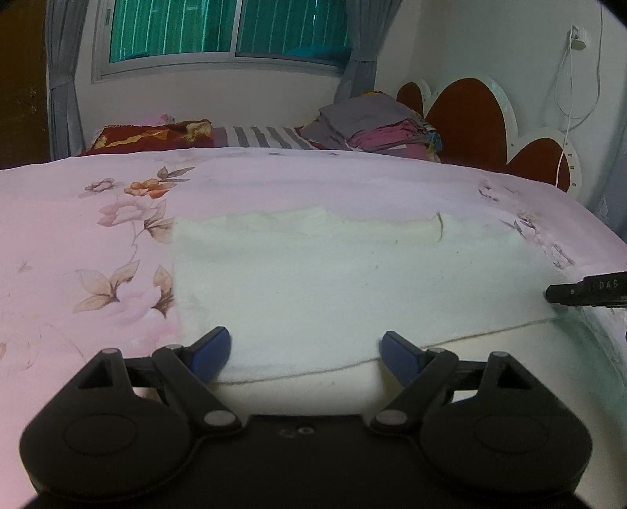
Not the pixel distance, the real one: how far is the pink flowered bedsheet at column 78, row 242 from the pale cream cloth at column 333, row 281?
=> The actual distance between the pink flowered bedsheet at column 78, row 242 and the pale cream cloth at column 333, row 281 is close to 213 millimetres.
What's the distance from my viewpoint to the pale cream cloth at column 333, row 281?
=> The range from the camera to the pale cream cloth at column 333, row 281 is 203 millimetres.
Report the depth value at the pink flowered bedsheet at column 78, row 242.
=> Seen from the camera, the pink flowered bedsheet at column 78, row 242 lies at a depth of 187 millimetres.
What depth would a depth sensor at the camera report for the red pillow at column 153, row 134?
=> The camera depth at the red pillow at column 153, row 134 is 1006 millimetres.
distance camera pixel column 85, row 168
=> In this image, the depth of pixel column 85, row 168 is roughly 295 millimetres.
Along the viewing direction, how far away is pixel column 180, row 127?
=> The estimated depth of pixel column 180, row 127 from the camera is 1083 millimetres.
